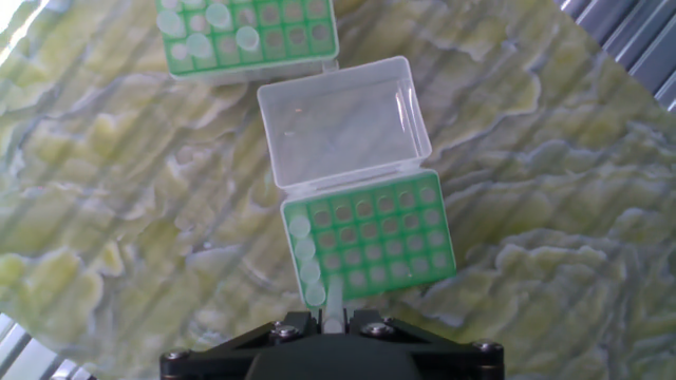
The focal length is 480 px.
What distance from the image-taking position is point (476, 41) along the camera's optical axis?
48.2 centimetres

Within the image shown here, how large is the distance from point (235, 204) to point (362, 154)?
141 millimetres

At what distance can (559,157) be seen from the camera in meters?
0.503

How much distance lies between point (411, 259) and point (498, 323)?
215mm

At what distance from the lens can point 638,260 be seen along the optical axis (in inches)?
20.58

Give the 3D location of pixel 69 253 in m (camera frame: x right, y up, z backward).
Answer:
(-0.276, -0.070, -0.487)

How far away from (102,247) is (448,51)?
0.402m

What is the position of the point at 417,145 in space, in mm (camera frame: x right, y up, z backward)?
(65, 34, -402)

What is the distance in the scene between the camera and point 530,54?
48.7cm

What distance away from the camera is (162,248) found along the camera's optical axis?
0.492 meters

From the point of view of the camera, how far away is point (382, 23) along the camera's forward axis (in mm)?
474

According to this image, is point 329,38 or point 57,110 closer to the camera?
point 329,38

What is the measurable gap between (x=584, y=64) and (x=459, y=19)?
0.138 metres

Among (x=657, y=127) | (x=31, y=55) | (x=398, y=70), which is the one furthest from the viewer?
(x=657, y=127)

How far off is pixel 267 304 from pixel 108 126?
0.241 meters

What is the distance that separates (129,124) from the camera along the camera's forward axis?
0.473 metres

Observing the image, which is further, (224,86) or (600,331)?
(600,331)

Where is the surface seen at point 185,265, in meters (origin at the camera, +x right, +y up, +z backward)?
(-0.161, -0.083, -0.496)

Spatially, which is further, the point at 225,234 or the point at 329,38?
the point at 225,234

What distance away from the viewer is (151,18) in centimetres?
46.1

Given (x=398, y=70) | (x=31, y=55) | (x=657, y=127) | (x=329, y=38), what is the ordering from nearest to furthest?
(x=329, y=38) < (x=398, y=70) < (x=31, y=55) < (x=657, y=127)

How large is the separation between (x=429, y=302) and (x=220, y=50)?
33.7 cm

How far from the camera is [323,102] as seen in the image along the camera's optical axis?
476 mm
